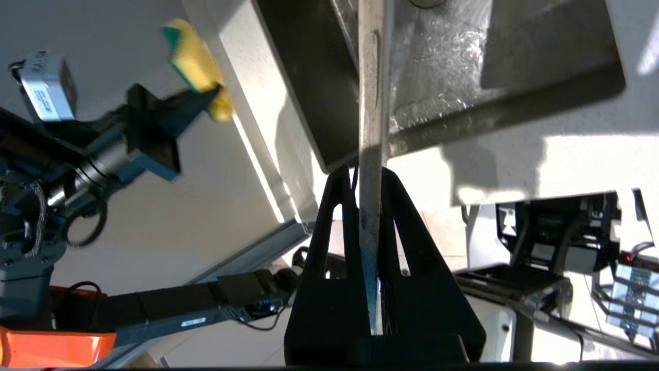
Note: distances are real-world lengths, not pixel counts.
- Give me the direct distance from the spot at (x=66, y=275) to the spot at (x=621, y=140). No need to be exact.
- Approximately 0.88m
- Tell which is farther away: the spot at (x=66, y=275) or the spot at (x=291, y=196).
- The spot at (x=291, y=196)
- In the actual world, the spot at (x=544, y=211) is how far from the spot at (x=291, y=196)? No need to be exact.
- Approximately 0.85m
- Assess if the spot at (x=621, y=20) is at a larger distance from the camera than the spot at (x=544, y=211). (Y/N)
- N
- Give me the depth of the spot at (x=271, y=68). No need to be exact.
- Approximately 0.72m
- Where along the depth axis is the spot at (x=621, y=140), counting from the camera? No need to be exact.
- Approximately 0.33m
